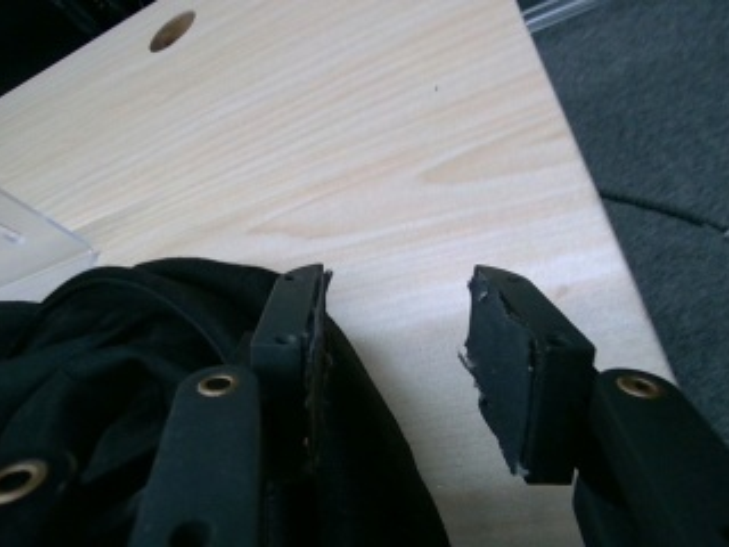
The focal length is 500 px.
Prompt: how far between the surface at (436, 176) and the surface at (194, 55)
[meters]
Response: about 0.262 m

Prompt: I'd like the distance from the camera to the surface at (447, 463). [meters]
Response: about 0.151 m

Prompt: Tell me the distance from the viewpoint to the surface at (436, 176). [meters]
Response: about 0.209 m

